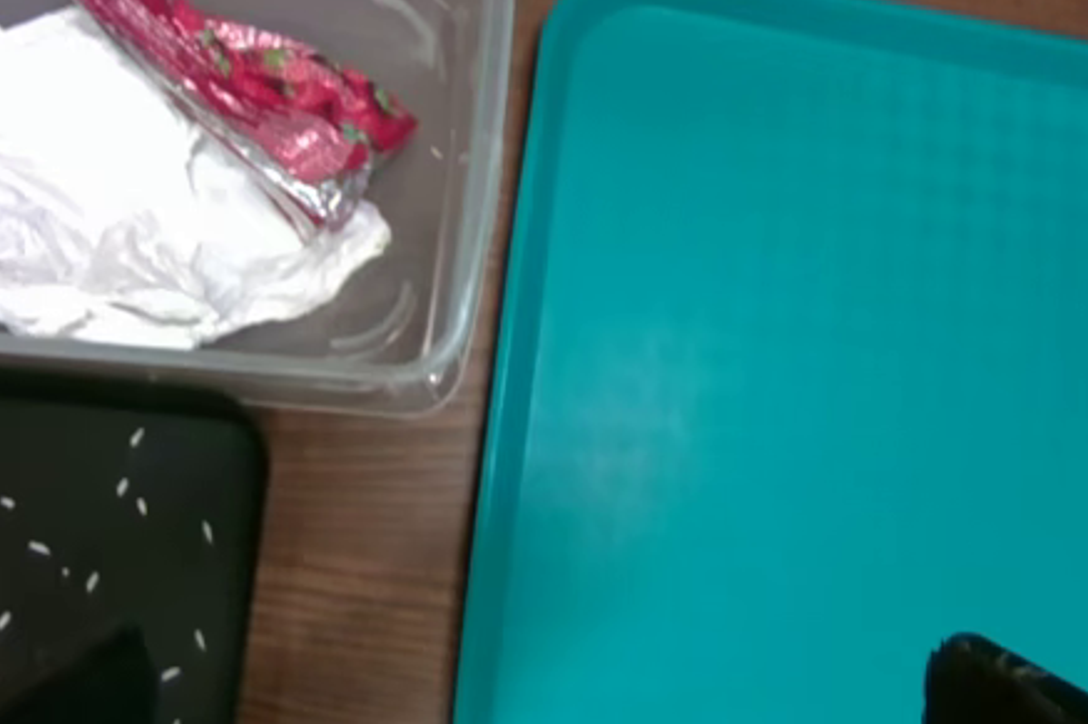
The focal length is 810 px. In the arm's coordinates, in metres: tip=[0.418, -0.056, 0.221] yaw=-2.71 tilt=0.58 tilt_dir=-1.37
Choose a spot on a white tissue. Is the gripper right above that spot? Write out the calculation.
White tissue: at (31, 190)
Going straight down, the gripper lands at: (454, 528)
Error right in the image: about -0.150 m
Error up in the image: about 0.116 m
Image right, in the arm's axes = (cos(yaw), sin(yaw)) = (cos(-2.71), sin(-2.71)) = (-0.908, -0.418)
Image up, in the arm's axes = (-sin(yaw), cos(yaw)) = (0.418, -0.908)
Move = error right * image right + error up * image up = -0.150 * (-0.908, -0.418) + 0.116 * (0.418, -0.908) = (0.185, -0.043) m
Target = tip + move = (0.418, -0.056) + (0.185, -0.043) = (0.603, -0.099) m
Length of the move = sqrt(0.185^2 + (-0.043)^2) = 0.190 m
Lined up (within 0.02 m)? 0.190 >= 0.02, so no
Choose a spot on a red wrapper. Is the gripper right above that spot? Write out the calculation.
Red wrapper: at (302, 115)
Going straight down, the gripper lands at: (454, 528)
Error right in the image: about -0.059 m
Error up in the image: about 0.146 m
Image right, in the arm's axes = (cos(yaw), sin(yaw)) = (cos(-2.71), sin(-2.71)) = (-0.908, -0.418)
Image up, in the arm's axes = (-sin(yaw), cos(yaw)) = (0.418, -0.908)
Move = error right * image right + error up * image up = -0.059 * (-0.908, -0.418) + 0.146 * (0.418, -0.908) = (0.115, -0.108) m
Target = tip + move = (0.418, -0.056) + (0.115, -0.108) = (0.533, -0.164) m
Length of the move = sqrt(0.115^2 + (-0.108)^2) = 0.158 m
Lined up (within 0.02 m)? 0.158 >= 0.02, so no
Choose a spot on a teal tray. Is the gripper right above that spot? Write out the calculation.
Teal tray: at (837, 461)
Going straight down, the gripper lands at: (454, 528)
Error right in the image: about 0.159 m
Error up in the image: about 0.028 m
Image right, in the arm's axes = (cos(yaw), sin(yaw)) = (cos(-2.71), sin(-2.71)) = (-0.908, -0.418)
Image up, in the arm's axes = (-sin(yaw), cos(yaw)) = (0.418, -0.908)
Move = error right * image right + error up * image up = 0.159 * (-0.908, -0.418) + 0.028 * (0.418, -0.908) = (-0.133, -0.092) m
Target = tip + move = (0.418, -0.056) + (-0.133, -0.092) = (0.285, -0.148) m
Length of the move = sqrt((-0.133)^2 + (-0.092)^2) = 0.162 m
Lined up (within 0.02 m)? 0.162 >= 0.02, so no
